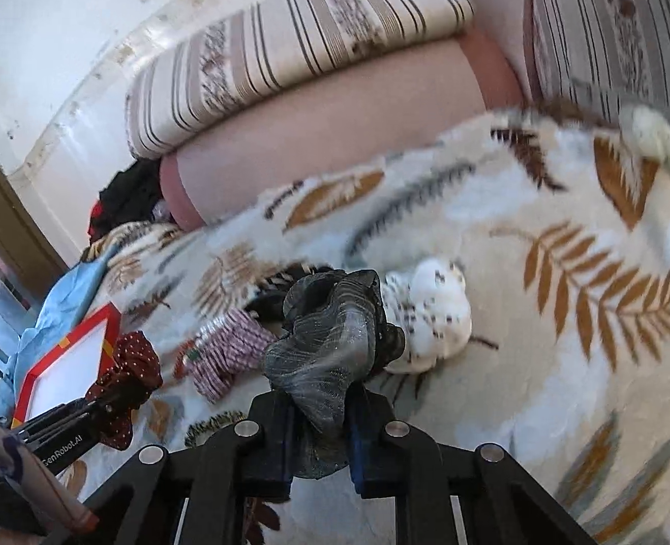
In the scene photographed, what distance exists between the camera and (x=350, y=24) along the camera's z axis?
399 millimetres

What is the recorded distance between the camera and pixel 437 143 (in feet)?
1.525

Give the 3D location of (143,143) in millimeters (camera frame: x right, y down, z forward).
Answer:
(-397, -277, 526)

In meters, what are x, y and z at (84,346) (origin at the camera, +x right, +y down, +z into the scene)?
(-0.413, 0.118, 0.382)

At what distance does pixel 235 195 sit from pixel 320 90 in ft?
0.873

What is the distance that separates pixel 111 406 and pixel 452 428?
0.223 m

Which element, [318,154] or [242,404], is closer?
[242,404]

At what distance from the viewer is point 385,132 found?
51.2 centimetres

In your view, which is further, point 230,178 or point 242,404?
point 230,178

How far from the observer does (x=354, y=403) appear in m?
0.087

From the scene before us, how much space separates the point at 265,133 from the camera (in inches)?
21.18

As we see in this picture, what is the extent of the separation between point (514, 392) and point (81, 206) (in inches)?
55.90

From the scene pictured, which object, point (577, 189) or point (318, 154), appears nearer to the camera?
point (577, 189)

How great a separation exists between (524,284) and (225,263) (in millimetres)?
357

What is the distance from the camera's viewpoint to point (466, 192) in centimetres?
31.1

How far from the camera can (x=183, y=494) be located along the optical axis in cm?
5.4

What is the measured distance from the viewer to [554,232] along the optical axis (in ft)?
0.723

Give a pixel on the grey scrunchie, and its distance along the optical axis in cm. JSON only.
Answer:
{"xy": [332, 338], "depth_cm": 9.4}
